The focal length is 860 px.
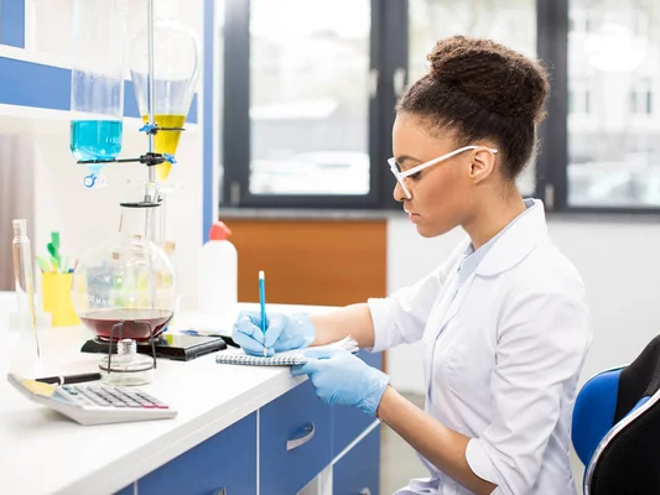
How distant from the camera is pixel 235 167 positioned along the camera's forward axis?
4.24m

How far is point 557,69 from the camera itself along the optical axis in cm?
391

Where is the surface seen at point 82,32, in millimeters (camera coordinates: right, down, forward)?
(-487, -422, 1695)

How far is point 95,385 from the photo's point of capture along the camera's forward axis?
3.73 feet

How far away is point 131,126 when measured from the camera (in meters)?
1.81

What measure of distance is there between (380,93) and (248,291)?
3.76 ft

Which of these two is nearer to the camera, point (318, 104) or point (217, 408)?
point (217, 408)

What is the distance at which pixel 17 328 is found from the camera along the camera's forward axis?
1.66 m

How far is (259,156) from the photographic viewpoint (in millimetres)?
4269

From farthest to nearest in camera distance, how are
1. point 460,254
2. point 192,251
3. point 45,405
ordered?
point 192,251 > point 460,254 > point 45,405

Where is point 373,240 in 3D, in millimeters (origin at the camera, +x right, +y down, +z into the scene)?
(203, -32, 4034)

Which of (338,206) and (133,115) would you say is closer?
(133,115)

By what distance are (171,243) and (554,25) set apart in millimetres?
2516

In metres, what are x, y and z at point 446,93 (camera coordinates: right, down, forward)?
(0.19, -0.25, 1.40)

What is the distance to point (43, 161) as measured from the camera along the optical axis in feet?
6.77

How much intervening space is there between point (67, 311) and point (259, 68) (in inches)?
106

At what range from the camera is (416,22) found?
4040 mm

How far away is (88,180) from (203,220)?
61 centimetres

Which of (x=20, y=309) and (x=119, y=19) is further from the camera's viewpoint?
(x=119, y=19)

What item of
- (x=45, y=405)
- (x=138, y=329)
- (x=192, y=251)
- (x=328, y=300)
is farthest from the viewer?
(x=328, y=300)

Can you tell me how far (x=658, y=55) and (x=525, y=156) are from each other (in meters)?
2.71

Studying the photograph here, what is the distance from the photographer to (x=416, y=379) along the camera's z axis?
4.01m

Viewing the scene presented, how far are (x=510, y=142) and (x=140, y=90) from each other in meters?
0.73
